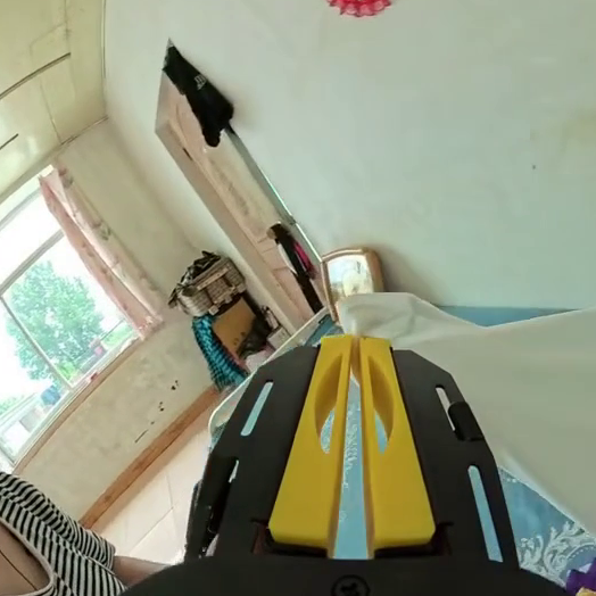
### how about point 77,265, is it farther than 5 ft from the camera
Yes.

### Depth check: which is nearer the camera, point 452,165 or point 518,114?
Point 518,114.

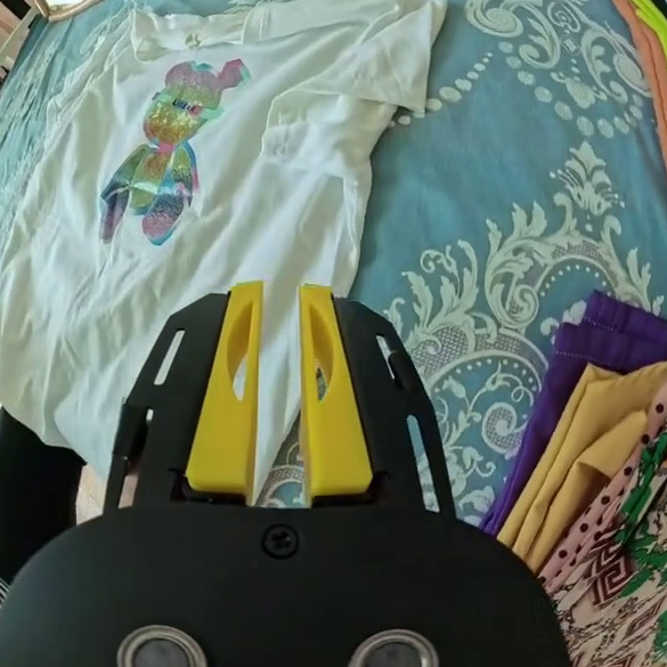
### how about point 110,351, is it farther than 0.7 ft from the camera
Yes.

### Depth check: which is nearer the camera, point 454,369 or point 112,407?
Point 454,369.

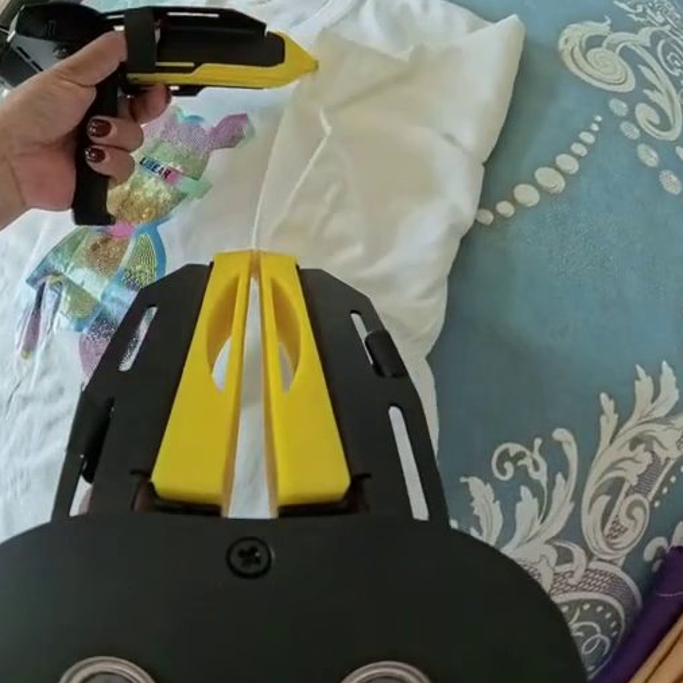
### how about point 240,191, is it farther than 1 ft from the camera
No.

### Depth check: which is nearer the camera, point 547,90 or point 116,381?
Point 116,381.

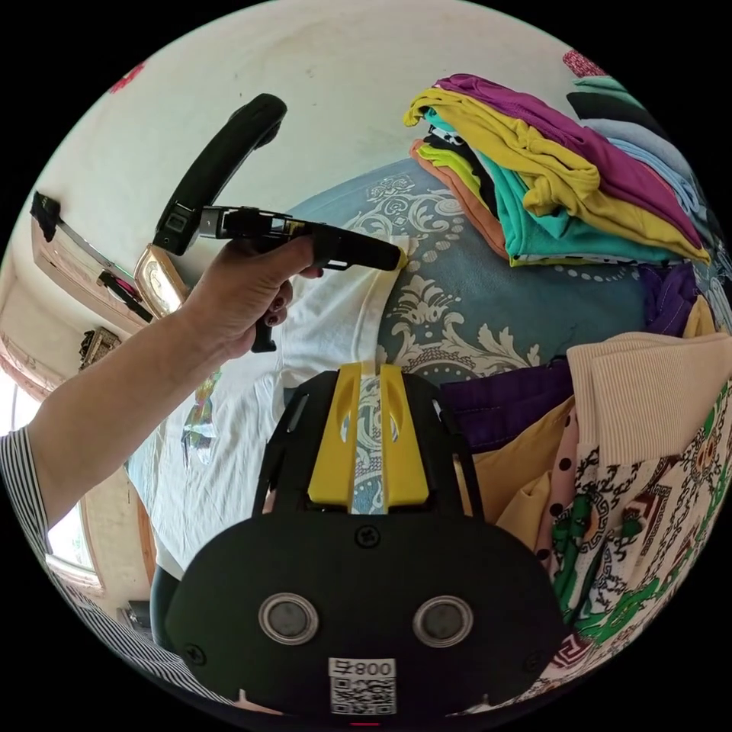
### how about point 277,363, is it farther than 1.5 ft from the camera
No.

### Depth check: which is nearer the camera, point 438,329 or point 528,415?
Point 528,415.

